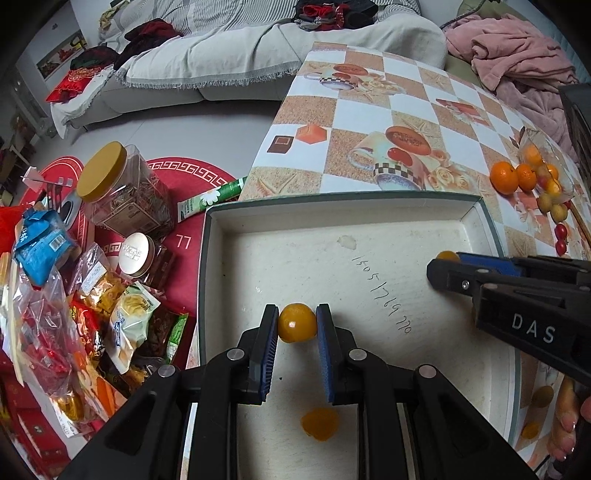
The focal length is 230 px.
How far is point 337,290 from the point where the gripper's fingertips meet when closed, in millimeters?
32

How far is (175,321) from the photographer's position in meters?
0.291

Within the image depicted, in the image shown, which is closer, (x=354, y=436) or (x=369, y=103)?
(x=354, y=436)

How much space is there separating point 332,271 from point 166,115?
1561 millimetres

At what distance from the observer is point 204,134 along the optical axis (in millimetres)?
988

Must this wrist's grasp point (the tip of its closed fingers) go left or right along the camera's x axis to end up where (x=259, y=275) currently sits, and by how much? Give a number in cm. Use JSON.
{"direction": "left", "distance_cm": 2.5}

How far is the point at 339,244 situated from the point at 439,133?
20.5 cm

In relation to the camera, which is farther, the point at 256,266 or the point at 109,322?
the point at 109,322

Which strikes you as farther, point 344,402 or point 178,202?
point 178,202

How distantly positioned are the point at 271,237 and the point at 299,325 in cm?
7.2

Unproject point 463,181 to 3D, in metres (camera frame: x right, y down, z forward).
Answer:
(0.173, -0.073, 0.184)

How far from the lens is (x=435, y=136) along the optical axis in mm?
207

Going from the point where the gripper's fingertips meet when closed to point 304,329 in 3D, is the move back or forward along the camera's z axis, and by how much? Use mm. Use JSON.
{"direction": "back", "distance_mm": 19}

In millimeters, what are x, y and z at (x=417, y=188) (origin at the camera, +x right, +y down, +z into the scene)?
(108, -58, 180)

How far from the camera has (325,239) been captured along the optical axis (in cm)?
16.0

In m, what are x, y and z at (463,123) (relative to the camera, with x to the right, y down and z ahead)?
(0.235, -0.183, 0.221)

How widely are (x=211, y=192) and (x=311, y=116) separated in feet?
0.841

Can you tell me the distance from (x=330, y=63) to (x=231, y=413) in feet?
1.363

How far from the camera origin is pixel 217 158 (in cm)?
92.7

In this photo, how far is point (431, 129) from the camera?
211 millimetres

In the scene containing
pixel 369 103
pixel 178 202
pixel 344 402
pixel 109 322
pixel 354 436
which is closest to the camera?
pixel 344 402

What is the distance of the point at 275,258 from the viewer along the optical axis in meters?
0.156

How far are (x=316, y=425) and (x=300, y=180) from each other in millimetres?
178

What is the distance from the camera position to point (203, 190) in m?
0.419

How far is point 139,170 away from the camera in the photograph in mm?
291

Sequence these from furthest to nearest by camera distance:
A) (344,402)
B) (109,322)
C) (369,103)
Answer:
(109,322) → (369,103) → (344,402)

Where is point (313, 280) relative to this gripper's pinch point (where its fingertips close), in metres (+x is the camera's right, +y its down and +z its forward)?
(0.011, -0.016, 0.019)
